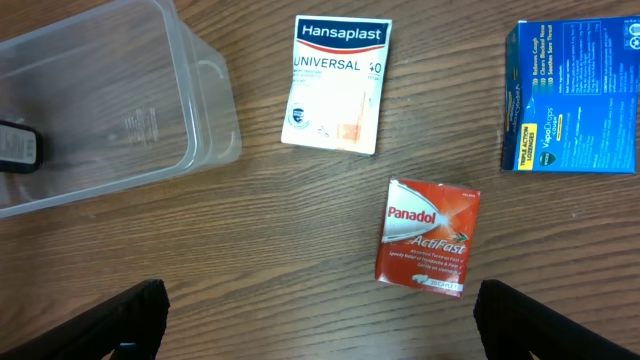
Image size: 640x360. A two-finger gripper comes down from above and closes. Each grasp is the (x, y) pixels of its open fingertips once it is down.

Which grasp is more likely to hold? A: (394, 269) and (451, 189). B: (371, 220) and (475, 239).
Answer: B

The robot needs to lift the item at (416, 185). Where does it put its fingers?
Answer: [[370, 220], [477, 241]]

